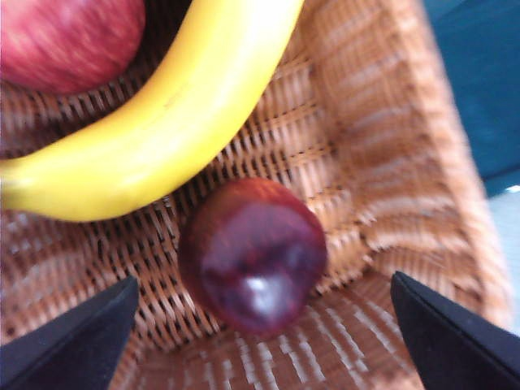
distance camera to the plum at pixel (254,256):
13 cm
